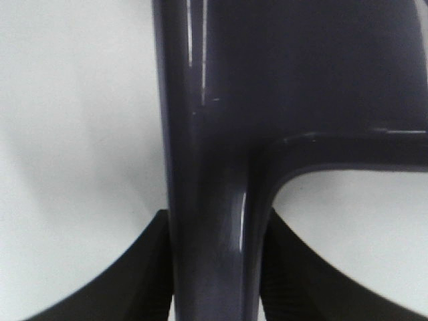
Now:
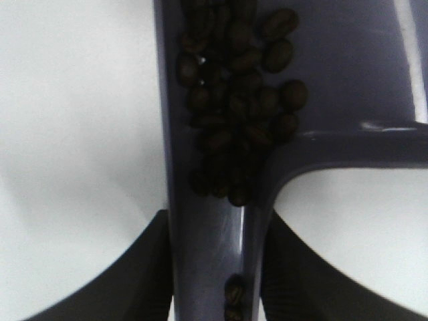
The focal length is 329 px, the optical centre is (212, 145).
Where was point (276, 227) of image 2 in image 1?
on the gripper
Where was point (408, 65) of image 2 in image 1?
out of view
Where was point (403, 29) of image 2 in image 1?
out of view
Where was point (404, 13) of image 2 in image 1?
out of view
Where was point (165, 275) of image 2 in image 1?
on the gripper
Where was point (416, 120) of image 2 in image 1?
out of view
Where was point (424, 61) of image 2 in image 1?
out of view
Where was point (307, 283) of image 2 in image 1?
on the gripper
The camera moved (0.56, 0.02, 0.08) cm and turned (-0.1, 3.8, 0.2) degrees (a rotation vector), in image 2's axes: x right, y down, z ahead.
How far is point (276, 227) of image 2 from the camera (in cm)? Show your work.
In image 1: it moves with the camera, so can't triangulate
Depth by eye ≈ 10.1 cm
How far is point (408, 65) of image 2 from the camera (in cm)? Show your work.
In image 1: out of view, so can't triangulate
Depth by eye ≈ 11.1 cm
